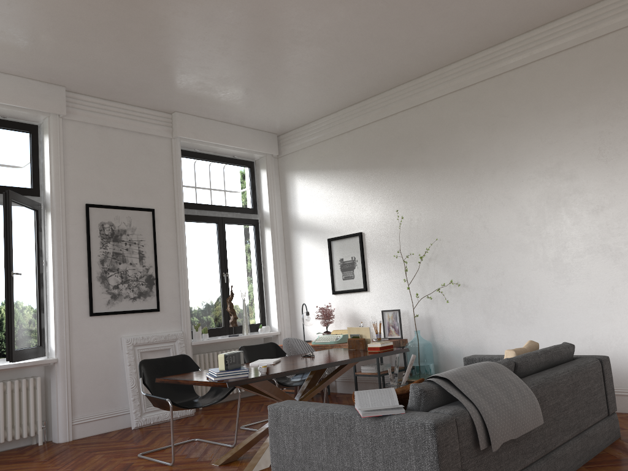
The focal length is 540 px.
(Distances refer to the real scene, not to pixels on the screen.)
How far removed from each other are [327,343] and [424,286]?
1403 millimetres

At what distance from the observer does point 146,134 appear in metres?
7.12

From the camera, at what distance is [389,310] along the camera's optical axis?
6.90m

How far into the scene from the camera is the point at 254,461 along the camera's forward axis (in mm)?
4314

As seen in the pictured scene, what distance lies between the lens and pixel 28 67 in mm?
5757

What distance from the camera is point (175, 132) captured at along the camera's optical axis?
24.0 ft

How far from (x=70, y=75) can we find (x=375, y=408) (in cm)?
517

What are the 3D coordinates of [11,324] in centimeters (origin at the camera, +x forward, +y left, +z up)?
(542, 301, -77)

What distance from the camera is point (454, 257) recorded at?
6.48 meters

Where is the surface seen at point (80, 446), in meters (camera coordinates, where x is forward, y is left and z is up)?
(5.64, 2.42, -2.06)

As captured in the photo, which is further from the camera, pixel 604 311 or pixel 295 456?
pixel 604 311

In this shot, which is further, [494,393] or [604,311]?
[604,311]

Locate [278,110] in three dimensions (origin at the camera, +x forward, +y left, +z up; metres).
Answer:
(7.59, 0.49, 1.92)

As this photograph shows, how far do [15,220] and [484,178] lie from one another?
5.14 m

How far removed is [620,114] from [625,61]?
1.67 ft

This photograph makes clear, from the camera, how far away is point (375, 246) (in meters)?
7.33

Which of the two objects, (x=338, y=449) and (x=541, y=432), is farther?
(x=541, y=432)

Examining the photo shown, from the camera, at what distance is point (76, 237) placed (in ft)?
20.7

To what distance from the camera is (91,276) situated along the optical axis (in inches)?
249

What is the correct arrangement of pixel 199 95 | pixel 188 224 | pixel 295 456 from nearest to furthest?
pixel 295 456 < pixel 199 95 < pixel 188 224

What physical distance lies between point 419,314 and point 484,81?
2885 millimetres

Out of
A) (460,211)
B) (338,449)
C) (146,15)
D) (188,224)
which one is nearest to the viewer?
(338,449)

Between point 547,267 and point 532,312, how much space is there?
51 centimetres
